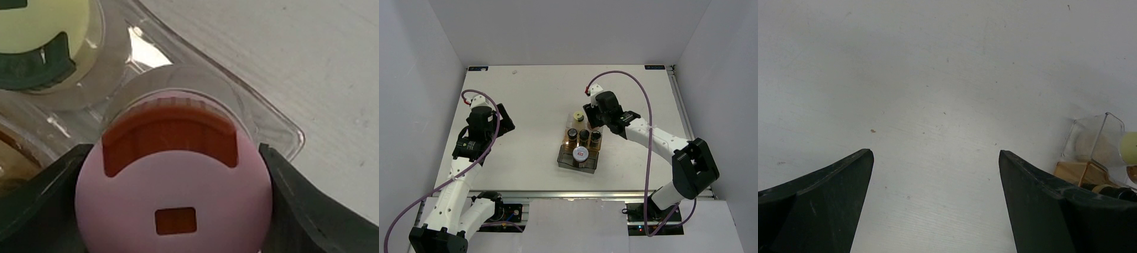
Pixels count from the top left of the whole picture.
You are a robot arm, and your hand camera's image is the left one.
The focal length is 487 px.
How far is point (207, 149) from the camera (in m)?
0.116
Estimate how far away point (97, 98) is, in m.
0.245
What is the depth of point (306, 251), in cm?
8.5
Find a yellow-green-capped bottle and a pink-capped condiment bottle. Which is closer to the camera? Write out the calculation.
Yellow-green-capped bottle: at (19, 19), depth ≈ 14.6 cm
Pink-capped condiment bottle: at (175, 210), depth ≈ 11.6 cm
Compare the depths: 11.6 < 14.6
Closer: pink-capped condiment bottle
